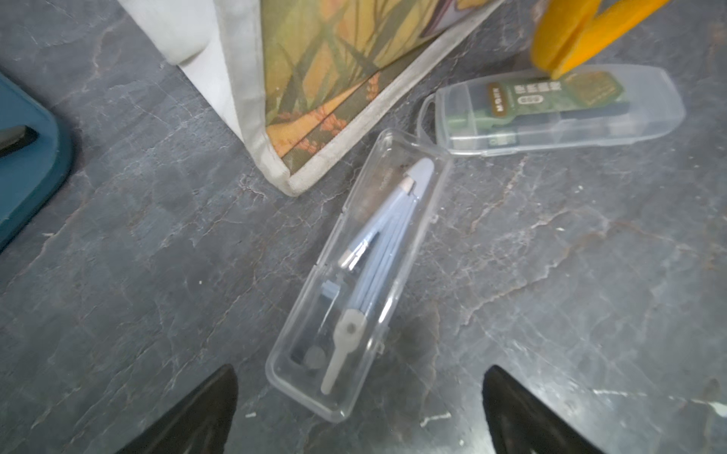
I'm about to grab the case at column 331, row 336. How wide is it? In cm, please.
From the image, the width of the case at column 331, row 336 is estimated at 4.8 cm.
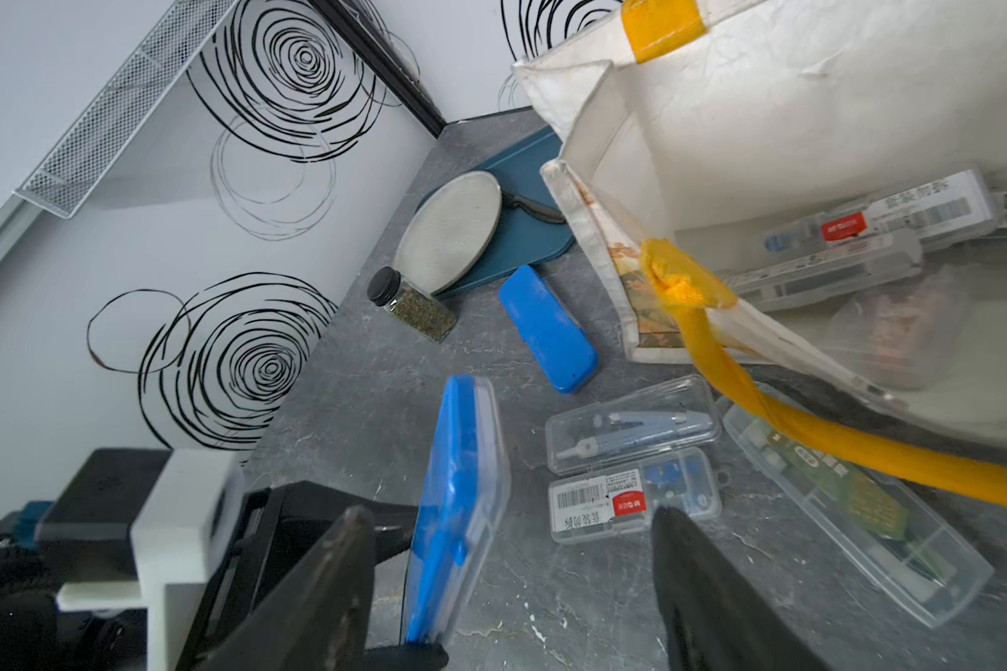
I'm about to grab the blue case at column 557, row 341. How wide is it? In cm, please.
From the image, the width of the blue case at column 557, row 341 is estimated at 5.2 cm.
